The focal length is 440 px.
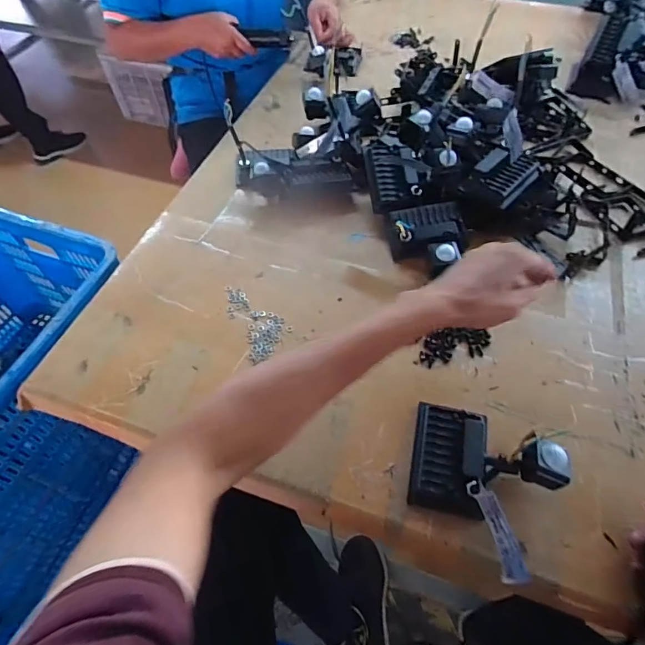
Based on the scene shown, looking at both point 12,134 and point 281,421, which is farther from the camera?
point 12,134

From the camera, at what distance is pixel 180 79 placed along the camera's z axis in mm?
1092

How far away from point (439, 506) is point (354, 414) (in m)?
0.126

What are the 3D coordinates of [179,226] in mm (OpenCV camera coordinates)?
(-210, -141, 652)

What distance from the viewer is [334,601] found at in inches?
34.23

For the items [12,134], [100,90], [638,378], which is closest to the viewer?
[638,378]

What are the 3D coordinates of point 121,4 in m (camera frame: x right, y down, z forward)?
(-0.417, -0.659, 0.919)

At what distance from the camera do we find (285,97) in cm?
84.6

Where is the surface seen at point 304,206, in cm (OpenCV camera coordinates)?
(-2.8, -17.9, 68.6)

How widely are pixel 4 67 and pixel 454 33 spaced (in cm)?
176.2

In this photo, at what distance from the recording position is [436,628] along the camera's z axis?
1.051 metres

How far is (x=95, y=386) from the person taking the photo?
512 millimetres

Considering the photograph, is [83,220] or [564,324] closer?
[564,324]

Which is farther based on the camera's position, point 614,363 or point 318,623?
point 318,623

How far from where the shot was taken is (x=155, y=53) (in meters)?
0.947

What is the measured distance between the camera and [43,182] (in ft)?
7.330

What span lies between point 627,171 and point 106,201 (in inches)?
90.72

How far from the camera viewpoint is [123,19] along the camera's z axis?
0.932m

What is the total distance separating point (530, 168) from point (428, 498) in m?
0.471

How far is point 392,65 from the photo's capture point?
35.49 inches

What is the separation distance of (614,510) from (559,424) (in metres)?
0.094

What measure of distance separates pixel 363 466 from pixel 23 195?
2.539 meters

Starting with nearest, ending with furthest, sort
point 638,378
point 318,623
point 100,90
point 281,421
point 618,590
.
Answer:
point 281,421
point 618,590
point 638,378
point 318,623
point 100,90
